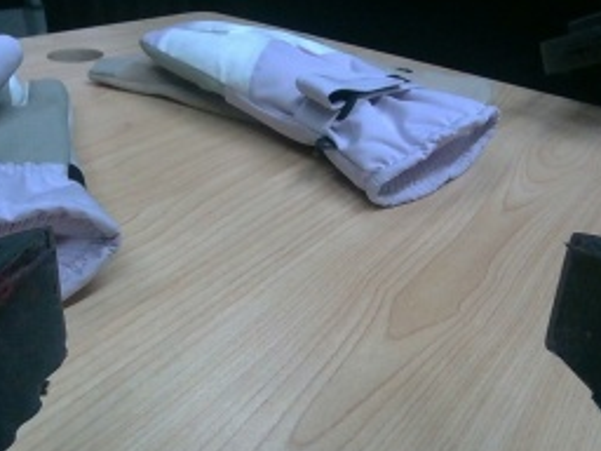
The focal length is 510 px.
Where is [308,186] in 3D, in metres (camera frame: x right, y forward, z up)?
(0.004, 0.280, 0.021)

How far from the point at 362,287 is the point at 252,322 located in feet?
0.166

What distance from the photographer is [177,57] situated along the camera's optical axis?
0.342 metres

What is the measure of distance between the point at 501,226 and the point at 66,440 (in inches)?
8.54

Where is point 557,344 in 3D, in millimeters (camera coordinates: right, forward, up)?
(45, 93, -21)

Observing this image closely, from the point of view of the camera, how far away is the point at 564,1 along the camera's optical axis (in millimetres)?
509

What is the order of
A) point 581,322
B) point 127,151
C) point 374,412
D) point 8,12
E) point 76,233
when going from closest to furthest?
point 581,322 < point 374,412 < point 76,233 < point 127,151 < point 8,12

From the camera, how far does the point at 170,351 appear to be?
0.557ft

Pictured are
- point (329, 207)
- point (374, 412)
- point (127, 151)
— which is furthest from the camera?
point (127, 151)

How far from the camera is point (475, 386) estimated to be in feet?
0.566

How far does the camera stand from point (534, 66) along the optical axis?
1.735ft

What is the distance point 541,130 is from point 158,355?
333 mm

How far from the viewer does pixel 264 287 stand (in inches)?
8.03

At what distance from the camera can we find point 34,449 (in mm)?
134

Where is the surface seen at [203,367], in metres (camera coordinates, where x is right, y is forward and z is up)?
(-0.032, 0.166, -0.047)

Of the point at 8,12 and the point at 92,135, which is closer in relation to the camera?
the point at 92,135

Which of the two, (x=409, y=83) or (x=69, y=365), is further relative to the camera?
(x=409, y=83)

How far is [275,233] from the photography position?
0.780 feet

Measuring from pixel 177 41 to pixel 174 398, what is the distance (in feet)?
0.882

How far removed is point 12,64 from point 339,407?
246 mm

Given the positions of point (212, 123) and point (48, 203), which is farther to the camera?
point (212, 123)

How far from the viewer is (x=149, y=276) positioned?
0.203 metres

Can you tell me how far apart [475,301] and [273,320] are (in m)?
0.083
